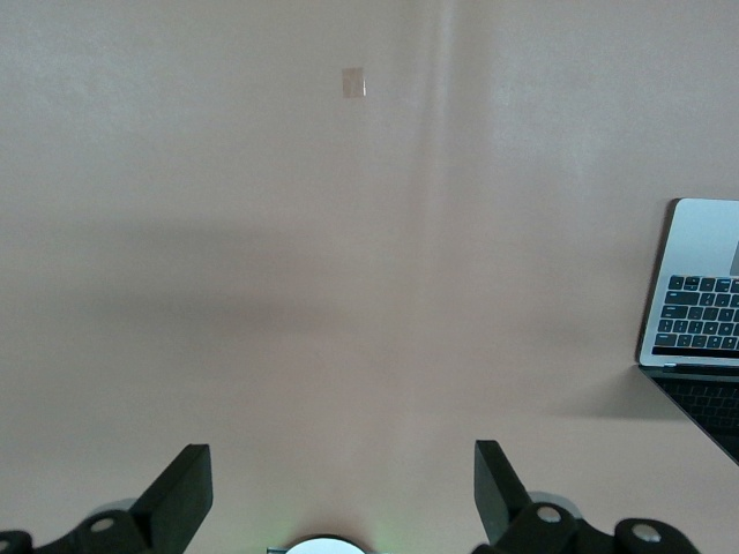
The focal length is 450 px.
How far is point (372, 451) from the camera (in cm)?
59.9
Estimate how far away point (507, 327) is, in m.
0.550
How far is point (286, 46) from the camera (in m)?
0.461
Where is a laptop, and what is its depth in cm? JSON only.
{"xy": [688, 341], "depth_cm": 55.5}
